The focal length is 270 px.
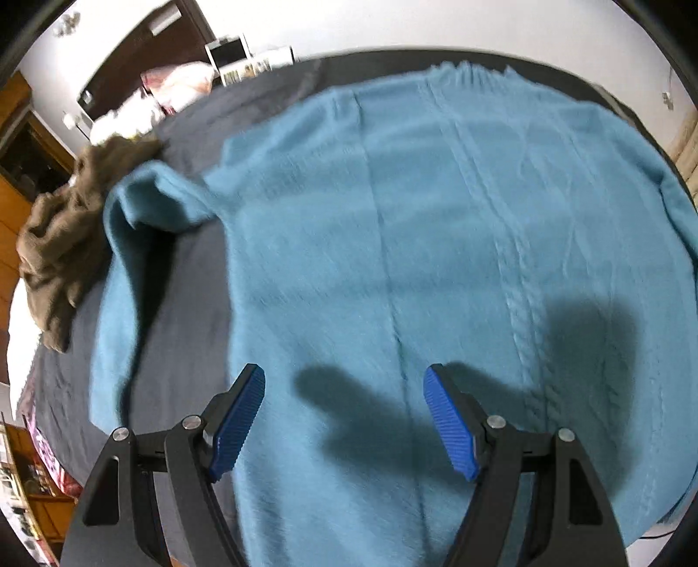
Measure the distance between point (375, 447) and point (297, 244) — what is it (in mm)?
131

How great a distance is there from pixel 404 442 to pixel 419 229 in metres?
0.13

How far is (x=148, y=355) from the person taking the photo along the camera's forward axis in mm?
180

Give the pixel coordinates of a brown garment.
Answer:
(66, 227)

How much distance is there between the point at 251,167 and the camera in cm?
20.8

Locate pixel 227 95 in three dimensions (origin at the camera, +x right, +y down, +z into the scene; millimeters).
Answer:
(-210, -370, 352)

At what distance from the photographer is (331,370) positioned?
142 millimetres

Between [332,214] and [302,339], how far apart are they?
0.281 feet

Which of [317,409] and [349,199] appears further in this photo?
[349,199]

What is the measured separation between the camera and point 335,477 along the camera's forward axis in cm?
11.9

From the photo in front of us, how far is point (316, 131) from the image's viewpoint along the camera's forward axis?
0.22m

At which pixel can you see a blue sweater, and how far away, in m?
(393, 218), 0.170 m

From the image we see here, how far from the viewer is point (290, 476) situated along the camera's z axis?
0.12 m

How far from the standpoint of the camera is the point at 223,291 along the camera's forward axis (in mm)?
179

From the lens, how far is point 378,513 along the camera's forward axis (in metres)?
0.11

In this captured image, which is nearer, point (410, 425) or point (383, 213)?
point (410, 425)

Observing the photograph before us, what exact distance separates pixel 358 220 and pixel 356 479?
155 millimetres

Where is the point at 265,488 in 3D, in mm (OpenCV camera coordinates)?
(-45, 109, 123)

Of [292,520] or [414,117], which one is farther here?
[414,117]

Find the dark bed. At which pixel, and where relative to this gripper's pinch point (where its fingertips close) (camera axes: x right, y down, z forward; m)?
(183,305), offset (-0.125, -0.030, 0.054)
